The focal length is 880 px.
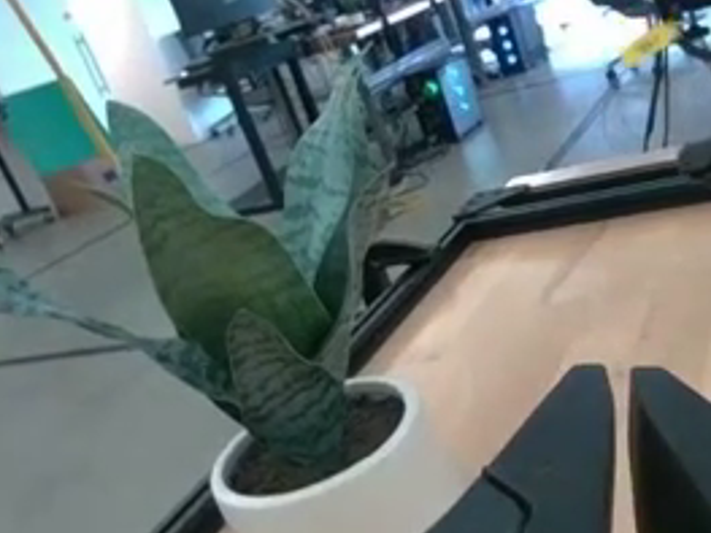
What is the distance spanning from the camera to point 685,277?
1.927ft

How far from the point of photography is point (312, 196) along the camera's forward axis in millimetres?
405

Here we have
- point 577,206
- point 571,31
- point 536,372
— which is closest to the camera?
point 536,372

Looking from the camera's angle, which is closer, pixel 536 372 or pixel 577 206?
pixel 536 372

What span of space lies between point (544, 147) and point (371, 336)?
3.79 meters

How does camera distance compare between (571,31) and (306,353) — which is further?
(571,31)

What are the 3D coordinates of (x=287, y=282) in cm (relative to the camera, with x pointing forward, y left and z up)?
(35.2, 2.4, -0.6)

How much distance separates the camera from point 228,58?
4624 mm

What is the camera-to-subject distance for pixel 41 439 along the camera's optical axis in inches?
138.38

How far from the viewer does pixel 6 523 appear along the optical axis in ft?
9.68

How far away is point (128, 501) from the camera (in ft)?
9.05

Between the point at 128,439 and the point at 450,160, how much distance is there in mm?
2352

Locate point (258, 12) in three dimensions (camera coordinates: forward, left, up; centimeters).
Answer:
(479.3, 47.9, 133.6)

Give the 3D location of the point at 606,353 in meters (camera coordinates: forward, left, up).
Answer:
(0.533, -0.158, -0.055)

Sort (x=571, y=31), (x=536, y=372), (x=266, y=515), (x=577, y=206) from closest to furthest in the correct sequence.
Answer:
(x=266, y=515), (x=536, y=372), (x=577, y=206), (x=571, y=31)

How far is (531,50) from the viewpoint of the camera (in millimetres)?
5360

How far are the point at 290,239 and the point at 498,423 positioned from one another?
18.7cm

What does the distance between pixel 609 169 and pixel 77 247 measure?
17.722 ft

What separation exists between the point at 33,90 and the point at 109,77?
81.4cm

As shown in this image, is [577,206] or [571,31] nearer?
[577,206]

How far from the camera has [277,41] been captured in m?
4.62

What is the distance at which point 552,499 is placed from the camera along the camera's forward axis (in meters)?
0.07

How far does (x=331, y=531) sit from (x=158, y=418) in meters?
3.01
